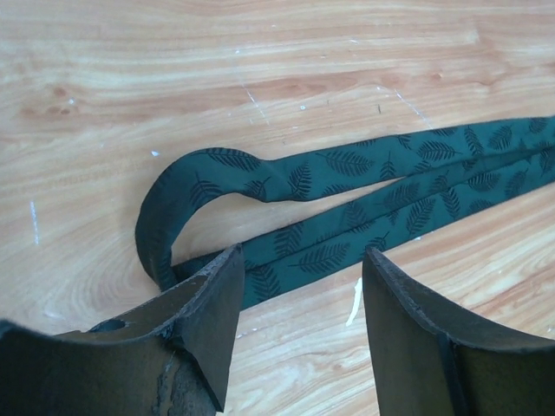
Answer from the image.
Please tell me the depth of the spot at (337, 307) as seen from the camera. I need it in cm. 25.1
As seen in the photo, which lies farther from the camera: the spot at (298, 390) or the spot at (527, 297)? spot at (527, 297)
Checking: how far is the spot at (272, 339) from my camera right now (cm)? 23.4
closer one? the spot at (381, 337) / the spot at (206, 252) spot at (381, 337)
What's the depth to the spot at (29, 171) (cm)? 20.5
